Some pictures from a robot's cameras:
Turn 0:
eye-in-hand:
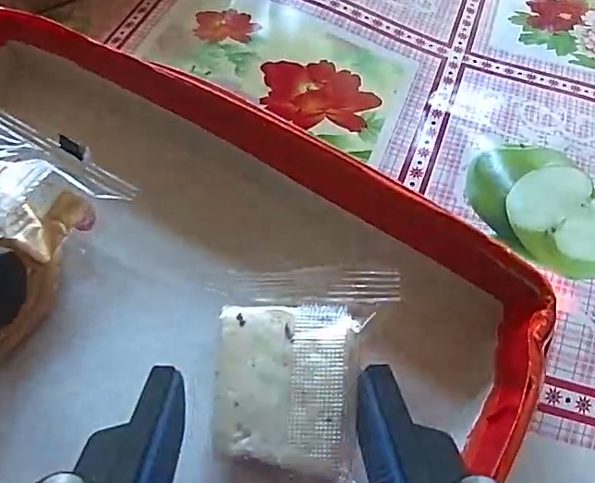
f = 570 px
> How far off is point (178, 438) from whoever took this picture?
4.0in
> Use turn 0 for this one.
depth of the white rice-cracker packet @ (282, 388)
4.5in
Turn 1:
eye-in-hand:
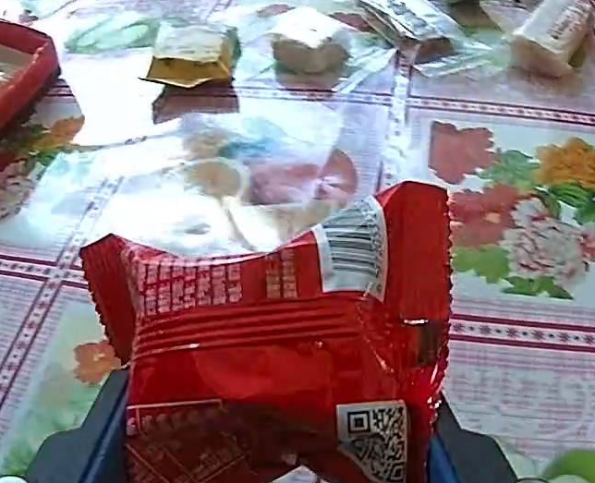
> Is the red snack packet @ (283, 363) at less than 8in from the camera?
yes
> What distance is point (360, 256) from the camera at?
4.2in
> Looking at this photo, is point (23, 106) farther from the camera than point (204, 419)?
yes
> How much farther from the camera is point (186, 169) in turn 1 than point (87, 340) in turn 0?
3.9in
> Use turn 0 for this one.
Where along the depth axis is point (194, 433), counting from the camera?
5.0in
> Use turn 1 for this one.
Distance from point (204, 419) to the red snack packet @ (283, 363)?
0.7in
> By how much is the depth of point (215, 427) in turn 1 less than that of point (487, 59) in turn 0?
4.4in
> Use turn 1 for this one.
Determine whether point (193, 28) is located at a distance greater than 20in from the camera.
no
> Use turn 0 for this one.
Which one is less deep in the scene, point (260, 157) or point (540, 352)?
point (540, 352)
